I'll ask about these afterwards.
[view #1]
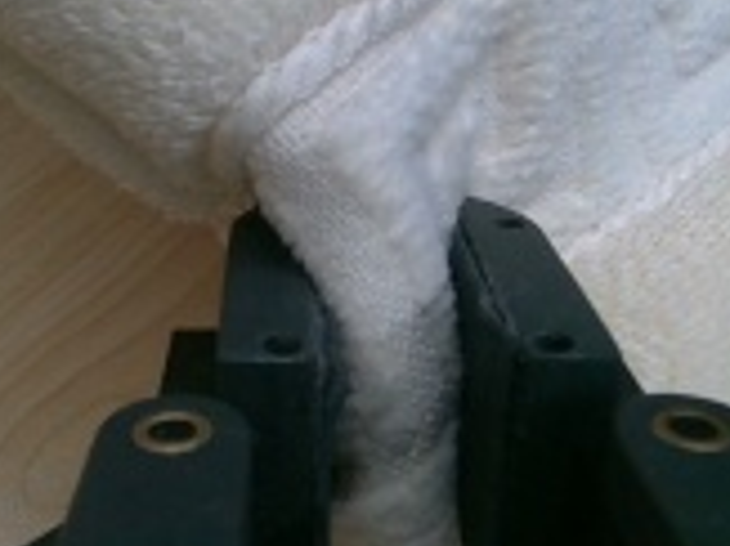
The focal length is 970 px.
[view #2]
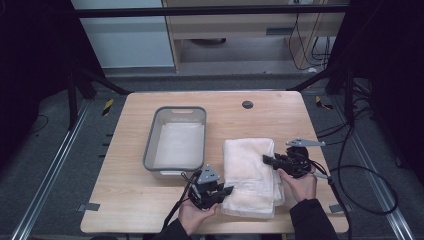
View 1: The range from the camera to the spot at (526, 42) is 10.7cm.
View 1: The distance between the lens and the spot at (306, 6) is 9.2cm.
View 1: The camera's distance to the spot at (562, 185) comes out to 11.3cm.
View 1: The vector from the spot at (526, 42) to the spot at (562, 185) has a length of 1.7cm.
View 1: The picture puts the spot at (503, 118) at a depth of 10.6cm.
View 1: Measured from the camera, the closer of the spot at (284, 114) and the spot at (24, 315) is the spot at (284, 114).
